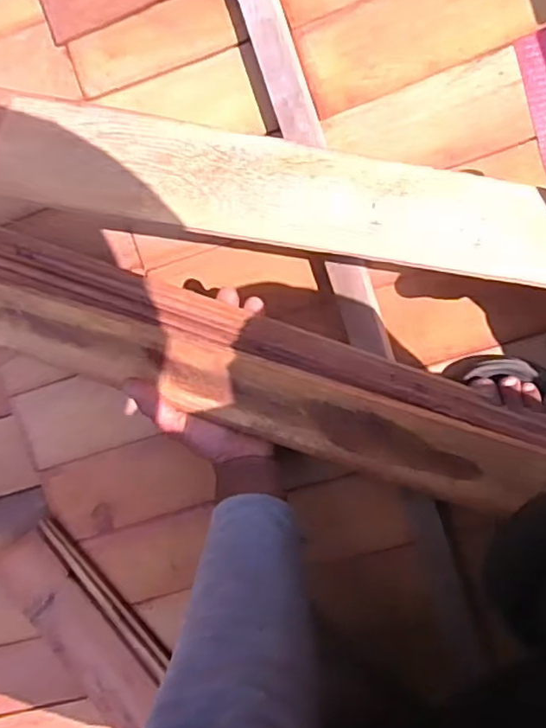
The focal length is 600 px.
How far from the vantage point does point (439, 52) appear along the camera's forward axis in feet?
1.644

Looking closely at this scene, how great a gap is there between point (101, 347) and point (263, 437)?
0.547 ft

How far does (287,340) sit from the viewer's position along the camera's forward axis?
1.608 feet

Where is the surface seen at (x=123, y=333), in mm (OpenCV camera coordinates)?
(-121, -28, 548)

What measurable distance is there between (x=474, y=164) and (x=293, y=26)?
0.205m

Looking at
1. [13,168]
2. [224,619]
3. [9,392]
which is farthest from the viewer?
[9,392]

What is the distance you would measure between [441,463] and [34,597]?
1.547 feet

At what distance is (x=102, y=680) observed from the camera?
27.38 inches

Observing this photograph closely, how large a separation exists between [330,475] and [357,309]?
6.68 inches

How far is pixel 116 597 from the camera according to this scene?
68.7 cm

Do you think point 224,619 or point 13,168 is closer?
point 13,168

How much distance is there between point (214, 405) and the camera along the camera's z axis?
538 mm

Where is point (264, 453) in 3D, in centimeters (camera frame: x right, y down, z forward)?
(-0.1, 7.9, 54.8)

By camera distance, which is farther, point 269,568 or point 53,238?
point 53,238

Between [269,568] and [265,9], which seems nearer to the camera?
[269,568]

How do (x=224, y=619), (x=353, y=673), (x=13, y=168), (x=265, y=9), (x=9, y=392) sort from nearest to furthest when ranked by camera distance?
(x=13, y=168) < (x=224, y=619) < (x=265, y=9) < (x=353, y=673) < (x=9, y=392)

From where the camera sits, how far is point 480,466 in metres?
0.426

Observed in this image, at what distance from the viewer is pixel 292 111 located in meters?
0.527

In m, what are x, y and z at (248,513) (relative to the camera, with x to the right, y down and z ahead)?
(-0.014, 0.120, 0.498)

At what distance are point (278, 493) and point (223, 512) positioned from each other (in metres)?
0.062

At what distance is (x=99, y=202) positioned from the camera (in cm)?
37.3

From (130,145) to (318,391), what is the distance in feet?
0.705

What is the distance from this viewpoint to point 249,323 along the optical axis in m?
0.505
